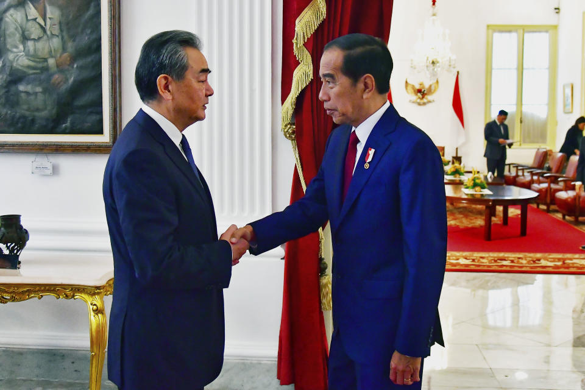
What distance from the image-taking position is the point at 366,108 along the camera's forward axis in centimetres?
195

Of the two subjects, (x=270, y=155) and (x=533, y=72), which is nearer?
(x=270, y=155)

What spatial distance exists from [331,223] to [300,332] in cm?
122

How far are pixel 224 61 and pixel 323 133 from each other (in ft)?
2.27

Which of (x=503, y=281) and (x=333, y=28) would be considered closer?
(x=333, y=28)

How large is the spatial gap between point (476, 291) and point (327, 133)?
3212 millimetres

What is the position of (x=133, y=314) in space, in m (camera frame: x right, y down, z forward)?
(-0.49, 0.37, 1.77)

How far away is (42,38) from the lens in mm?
3324

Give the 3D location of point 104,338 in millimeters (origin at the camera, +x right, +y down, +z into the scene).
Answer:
(-923, 705, 2846)

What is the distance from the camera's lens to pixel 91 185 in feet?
11.2

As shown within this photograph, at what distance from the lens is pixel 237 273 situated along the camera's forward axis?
3262mm

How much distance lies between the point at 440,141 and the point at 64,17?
10.5 metres

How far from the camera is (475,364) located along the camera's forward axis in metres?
3.78

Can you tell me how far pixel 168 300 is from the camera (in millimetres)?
1792

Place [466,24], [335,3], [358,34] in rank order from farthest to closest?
1. [466,24]
2. [335,3]
3. [358,34]

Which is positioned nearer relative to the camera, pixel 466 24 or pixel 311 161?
pixel 311 161

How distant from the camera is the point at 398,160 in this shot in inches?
72.3

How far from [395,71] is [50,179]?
10.2 meters

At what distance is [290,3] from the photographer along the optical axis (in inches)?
119

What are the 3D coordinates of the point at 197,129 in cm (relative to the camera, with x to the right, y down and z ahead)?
(-53, -36, 323)

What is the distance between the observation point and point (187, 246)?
5.62 feet

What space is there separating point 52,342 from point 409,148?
259 cm

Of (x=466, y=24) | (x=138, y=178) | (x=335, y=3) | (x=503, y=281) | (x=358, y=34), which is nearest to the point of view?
(x=138, y=178)
